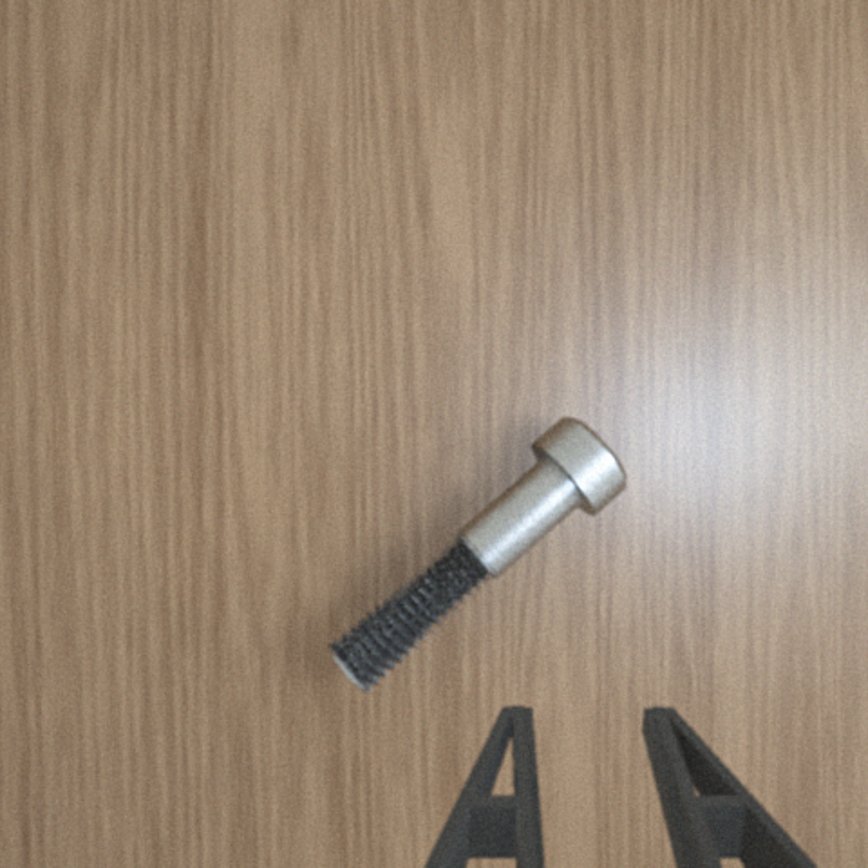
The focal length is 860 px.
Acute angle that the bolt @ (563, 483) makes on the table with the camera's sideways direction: 40°
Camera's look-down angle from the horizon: 81°
